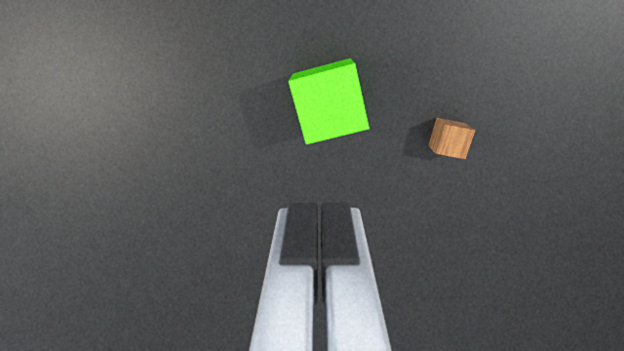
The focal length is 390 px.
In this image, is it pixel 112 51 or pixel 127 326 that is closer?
pixel 112 51

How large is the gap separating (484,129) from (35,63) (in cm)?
38.0

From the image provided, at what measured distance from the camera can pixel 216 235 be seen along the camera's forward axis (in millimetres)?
376

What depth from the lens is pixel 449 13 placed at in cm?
30.0

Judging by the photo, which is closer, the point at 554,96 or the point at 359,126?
the point at 359,126

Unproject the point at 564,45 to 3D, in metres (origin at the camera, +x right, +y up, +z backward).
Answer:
(0.199, 0.103, -0.306)

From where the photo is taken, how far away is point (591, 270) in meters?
0.379

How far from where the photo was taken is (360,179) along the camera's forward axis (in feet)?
1.152

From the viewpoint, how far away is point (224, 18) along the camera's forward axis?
305 millimetres

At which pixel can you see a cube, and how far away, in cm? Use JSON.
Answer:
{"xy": [329, 100], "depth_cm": 27.8}

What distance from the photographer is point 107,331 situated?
42.2 centimetres

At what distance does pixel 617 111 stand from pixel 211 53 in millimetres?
340

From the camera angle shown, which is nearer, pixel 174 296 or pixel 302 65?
pixel 302 65

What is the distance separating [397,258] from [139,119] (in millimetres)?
270

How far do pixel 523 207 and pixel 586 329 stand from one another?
0.167 metres

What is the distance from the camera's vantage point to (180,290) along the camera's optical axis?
400mm

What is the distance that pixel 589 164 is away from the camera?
0.341m

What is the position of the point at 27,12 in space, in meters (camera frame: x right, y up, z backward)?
(-0.225, 0.129, -0.307)
